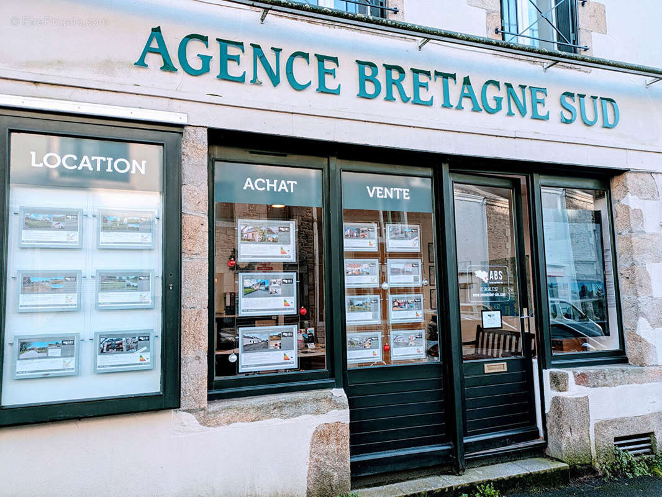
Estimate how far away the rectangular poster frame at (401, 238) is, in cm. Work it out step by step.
Endpoints: (385, 238), (420, 238)
Real size: about 31.8 cm
Apparent size = 420 - 385 = 35 px
Focal length: about 470 px
Distance = focal length * real size / apparent size = 470 * 31.8 / 35 = 427.0 cm
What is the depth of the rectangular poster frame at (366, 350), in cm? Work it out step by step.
Endpoints: (346, 348), (381, 348)
Real size: about 30.3 cm
Apparent size = 381 - 346 = 35 px
Distance = focal length * real size / apparent size = 470 * 30.3 / 35 = 406.9 cm
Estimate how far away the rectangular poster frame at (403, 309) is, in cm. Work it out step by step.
Endpoints: (388, 308), (423, 308)
Real size: about 31.8 cm
Apparent size = 423 - 388 = 35 px
Distance = focal length * real size / apparent size = 470 * 31.8 / 35 = 427.0 cm
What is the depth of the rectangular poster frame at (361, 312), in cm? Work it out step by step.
Endpoints: (345, 310), (380, 310)
Real size: about 30.2 cm
Apparent size = 380 - 345 = 35 px
Distance = focal length * real size / apparent size = 470 * 30.2 / 35 = 405.5 cm
